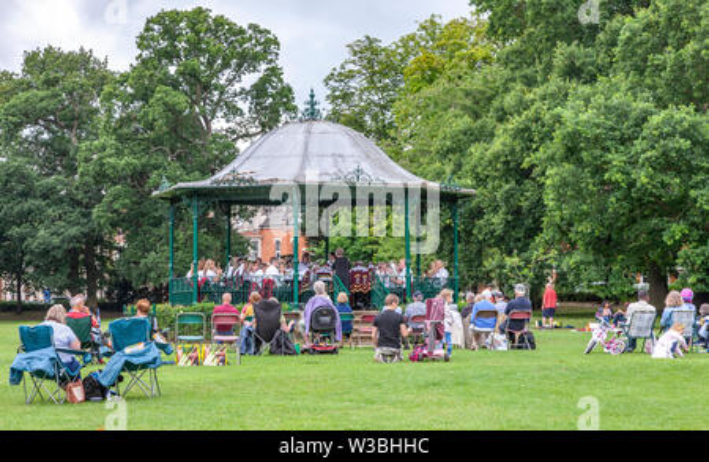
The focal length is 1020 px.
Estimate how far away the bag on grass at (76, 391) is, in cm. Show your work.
Edge pixels: (75, 381), (75, 403)
True size ≈ 28.0 cm
Apparent size = 403 − 381 = 22 px
Depth = focal length × true size / apparent size = 1020 × 28.0 / 22 = 1298.2 cm
